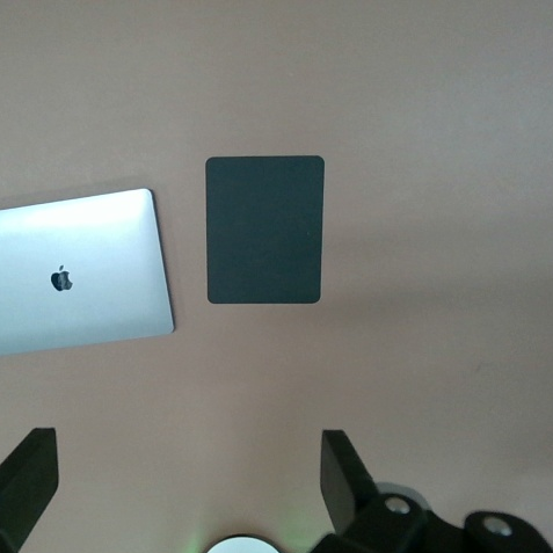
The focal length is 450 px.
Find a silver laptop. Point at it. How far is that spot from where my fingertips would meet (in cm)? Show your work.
Where the fingertips would meet: at (188, 453), depth ≈ 16.4 cm
Silver laptop: at (63, 273), depth ≈ 65.3 cm
Forward = object depth - fingertip depth = 65.3 - 16.4 = 48.9 cm
Right of the fingertips ≈ -21.3 cm
Down from the fingertips ≈ -7.7 cm
Total distance = √(forward² + right² + down²) = √(48.9² + (-21.3)² + (-7.7)²) = 53.9 cm
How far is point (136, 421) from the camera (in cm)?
70.1
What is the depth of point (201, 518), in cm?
73.2
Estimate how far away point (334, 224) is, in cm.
63.8
